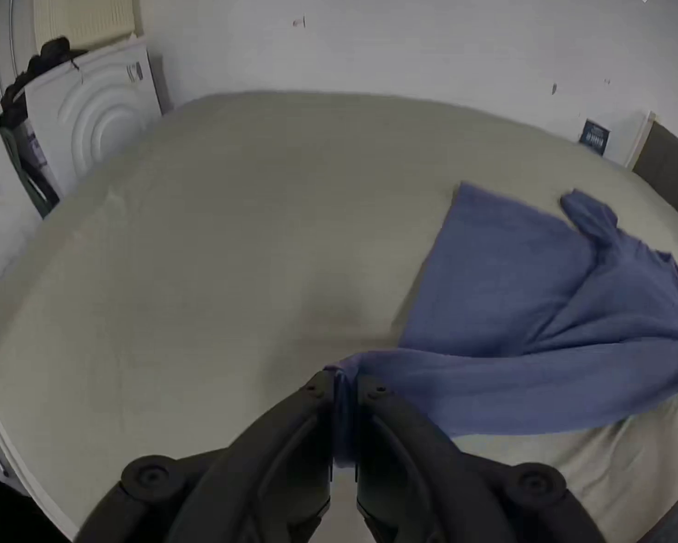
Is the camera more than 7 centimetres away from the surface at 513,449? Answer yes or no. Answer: yes
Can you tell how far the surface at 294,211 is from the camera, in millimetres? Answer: Estimated at 306 millimetres.
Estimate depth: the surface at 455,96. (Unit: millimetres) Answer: It's roughly 755 millimetres from the lens.
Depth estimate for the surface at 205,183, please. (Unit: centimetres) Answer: That's 35.8 centimetres.
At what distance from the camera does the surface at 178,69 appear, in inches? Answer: Its depth is about 29.4 inches.
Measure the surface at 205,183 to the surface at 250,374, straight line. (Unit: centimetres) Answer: Close to 30.9 centimetres.
